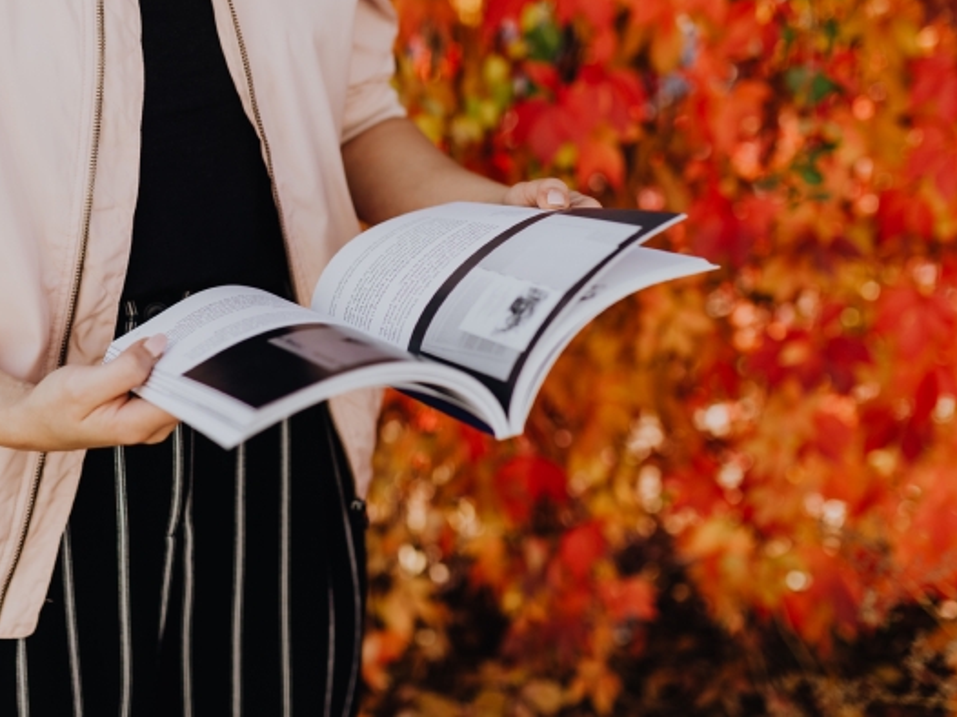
In real life, the open magazine located at (412, 317) is about 38.2 cm long.
The straight-line distance between the open magazine located at (412, 317) and the jacket zipper located at (82, 242) is 24.8 cm.
The distance between the lens and the open magazine located at (412, 317) is 106.2 cm.
